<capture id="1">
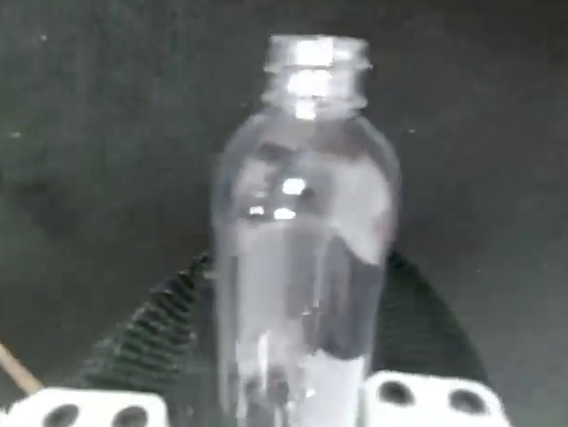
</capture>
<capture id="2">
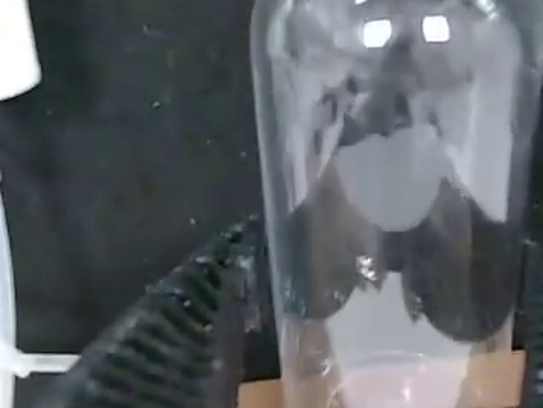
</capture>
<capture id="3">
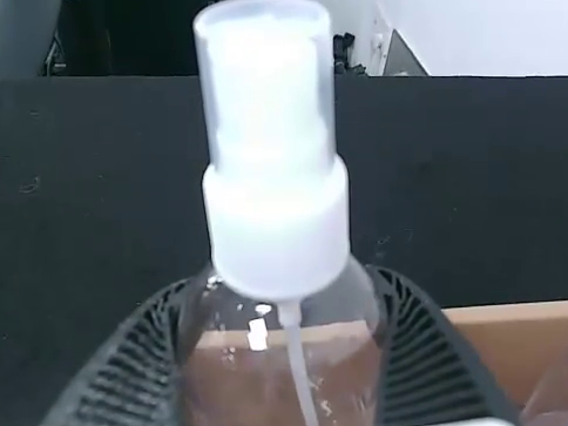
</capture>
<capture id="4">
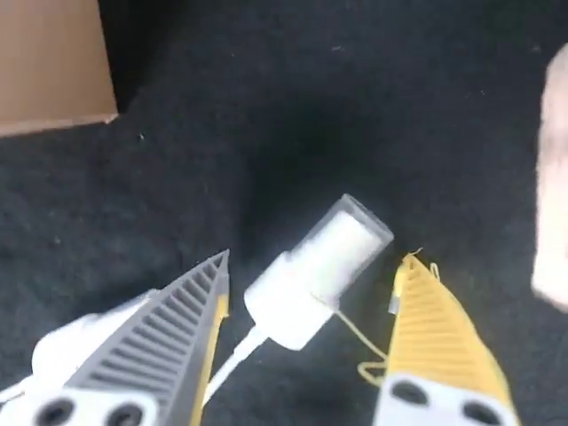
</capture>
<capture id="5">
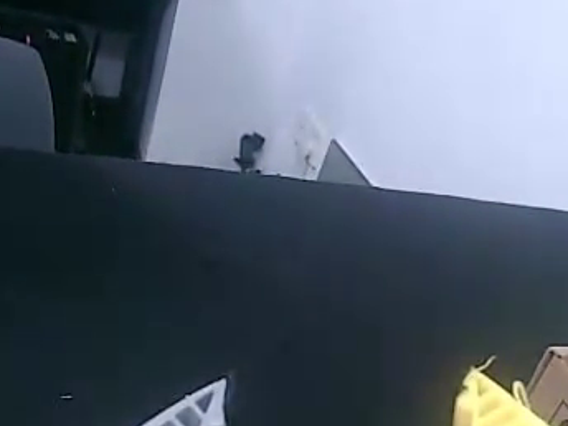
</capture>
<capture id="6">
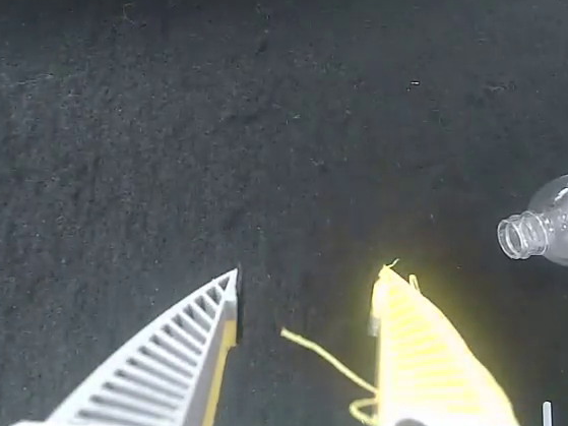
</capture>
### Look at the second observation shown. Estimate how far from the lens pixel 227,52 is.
126 mm

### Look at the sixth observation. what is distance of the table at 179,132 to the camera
254 mm

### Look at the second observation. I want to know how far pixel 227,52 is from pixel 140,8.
17 mm

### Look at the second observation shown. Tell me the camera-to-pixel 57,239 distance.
147 mm

